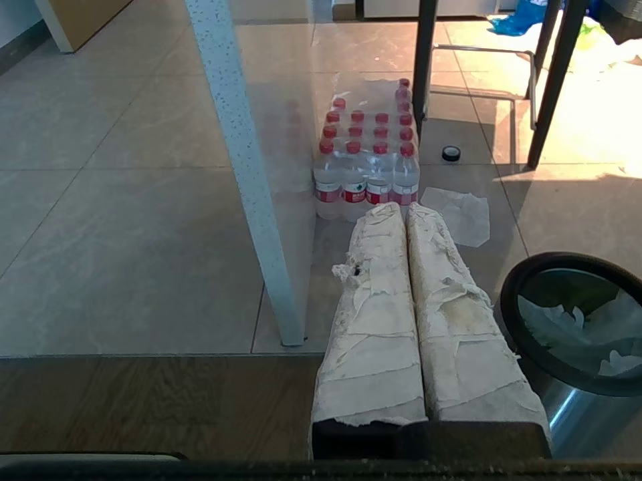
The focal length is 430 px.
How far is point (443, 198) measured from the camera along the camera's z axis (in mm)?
1161

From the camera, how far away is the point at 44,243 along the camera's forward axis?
114.5cm

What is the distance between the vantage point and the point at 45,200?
1.273m

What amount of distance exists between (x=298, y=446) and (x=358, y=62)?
1526 millimetres

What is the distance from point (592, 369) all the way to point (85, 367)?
89.2cm

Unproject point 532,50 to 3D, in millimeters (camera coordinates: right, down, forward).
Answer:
(931, -839, 1804)

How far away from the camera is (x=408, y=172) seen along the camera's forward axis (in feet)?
3.288

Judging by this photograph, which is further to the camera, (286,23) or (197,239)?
(197,239)

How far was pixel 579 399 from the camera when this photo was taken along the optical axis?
0.450 metres

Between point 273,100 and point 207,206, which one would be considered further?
point 207,206

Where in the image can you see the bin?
(595,374)

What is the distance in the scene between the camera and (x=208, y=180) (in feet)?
4.199

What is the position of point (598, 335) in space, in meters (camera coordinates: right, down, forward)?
(0.372, 0.128, 0.538)

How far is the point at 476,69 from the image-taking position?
1699 millimetres

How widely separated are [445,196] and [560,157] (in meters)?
0.429

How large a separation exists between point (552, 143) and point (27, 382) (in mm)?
1493

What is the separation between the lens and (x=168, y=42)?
2028mm

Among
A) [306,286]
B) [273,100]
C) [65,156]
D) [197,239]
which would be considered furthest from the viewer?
[65,156]
